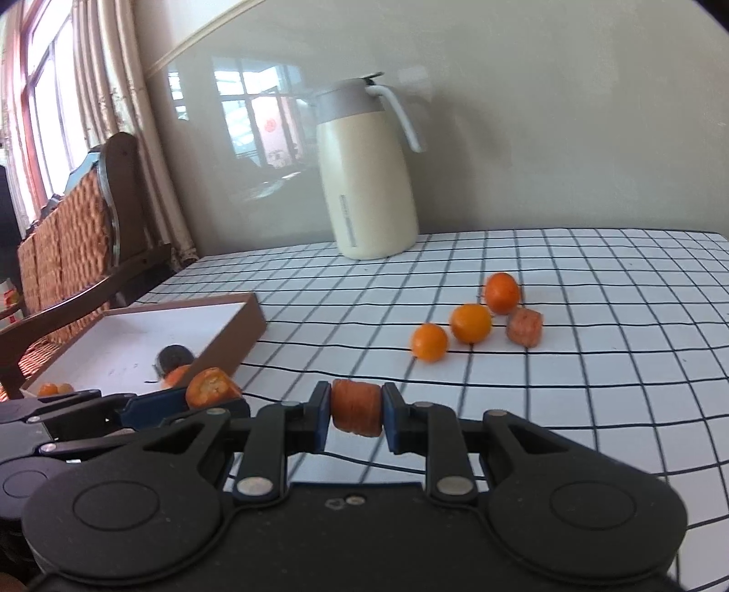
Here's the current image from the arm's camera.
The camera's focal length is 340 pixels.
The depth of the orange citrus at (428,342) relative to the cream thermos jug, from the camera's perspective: closer.
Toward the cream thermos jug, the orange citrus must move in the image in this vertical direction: up.
